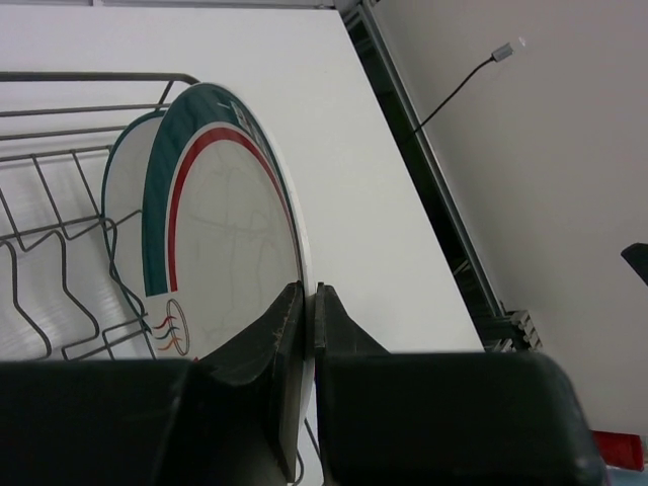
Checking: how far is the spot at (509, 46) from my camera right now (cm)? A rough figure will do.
67
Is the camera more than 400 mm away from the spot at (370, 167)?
Yes
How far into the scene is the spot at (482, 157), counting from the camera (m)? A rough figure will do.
0.82
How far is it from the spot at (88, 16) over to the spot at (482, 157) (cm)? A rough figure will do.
71
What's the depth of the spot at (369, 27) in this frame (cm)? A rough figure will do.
86
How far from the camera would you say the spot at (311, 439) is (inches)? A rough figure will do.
18
